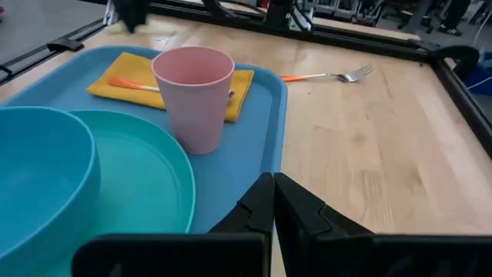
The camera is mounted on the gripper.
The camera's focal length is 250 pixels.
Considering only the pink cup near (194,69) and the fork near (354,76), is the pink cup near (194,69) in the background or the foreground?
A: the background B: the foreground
B
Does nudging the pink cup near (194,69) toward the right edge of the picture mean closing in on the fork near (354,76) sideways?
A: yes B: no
A
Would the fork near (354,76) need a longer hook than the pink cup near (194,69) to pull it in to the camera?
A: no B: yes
B
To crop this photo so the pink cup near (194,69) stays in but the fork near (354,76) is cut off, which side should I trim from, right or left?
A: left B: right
B
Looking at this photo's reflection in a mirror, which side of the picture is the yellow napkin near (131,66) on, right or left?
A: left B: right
B
